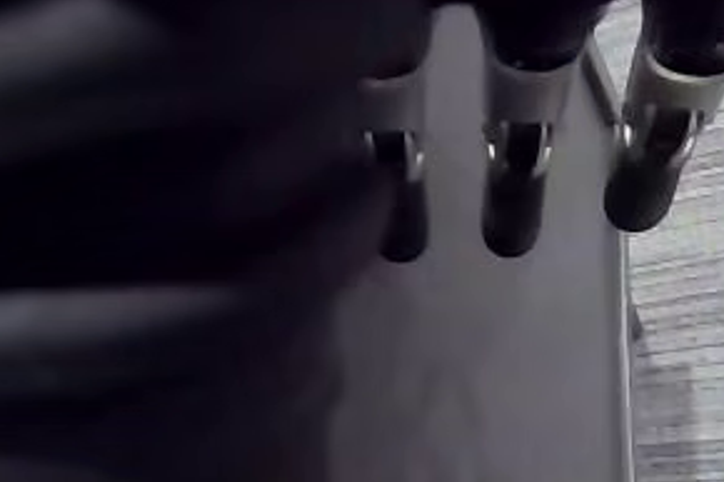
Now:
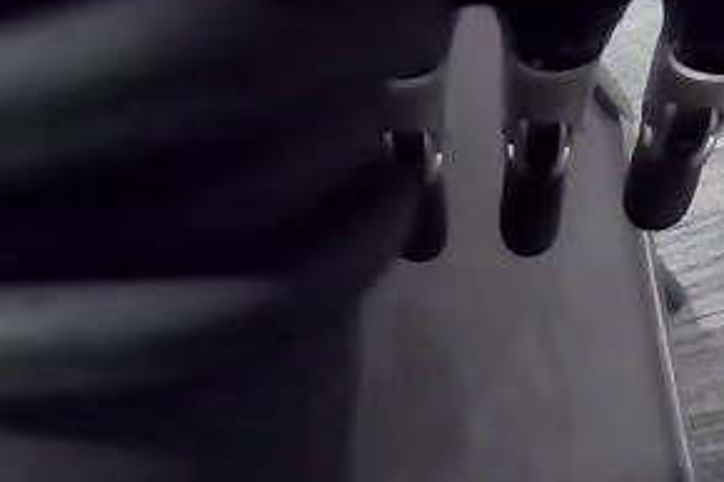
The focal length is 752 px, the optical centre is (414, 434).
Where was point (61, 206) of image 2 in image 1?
on the gripper
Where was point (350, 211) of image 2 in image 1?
on the gripper
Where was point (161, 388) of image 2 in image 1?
on the gripper
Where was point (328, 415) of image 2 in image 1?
on the gripper
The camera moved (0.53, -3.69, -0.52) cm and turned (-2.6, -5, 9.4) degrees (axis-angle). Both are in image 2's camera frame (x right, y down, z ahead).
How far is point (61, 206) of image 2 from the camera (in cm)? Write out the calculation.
Same point in image 1: it moves with the camera, so can't triangulate
Depth by eye ≈ 4.5 cm
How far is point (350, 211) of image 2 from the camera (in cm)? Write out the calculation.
Same point in image 1: it moves with the camera, so can't triangulate
Depth by eye ≈ 5.2 cm
